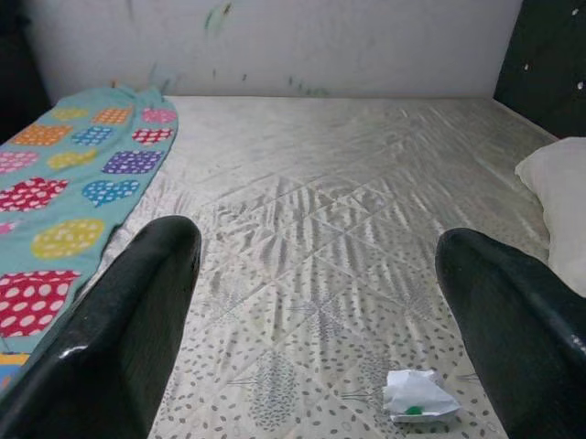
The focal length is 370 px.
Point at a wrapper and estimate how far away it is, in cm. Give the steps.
Pixel: (417, 395)
Endpoints: (383, 397), (449, 394)
Size in the image = √((449 - 383)² + (397 - 394)²) = 66 px
Actual size ≈ 7.4 cm
Depth = focal length · actual size / size in the image = 370 · 7.4 / 66 = 41.5 cm
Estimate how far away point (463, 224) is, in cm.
77.1
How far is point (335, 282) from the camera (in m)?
0.615
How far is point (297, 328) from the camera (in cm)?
53.5
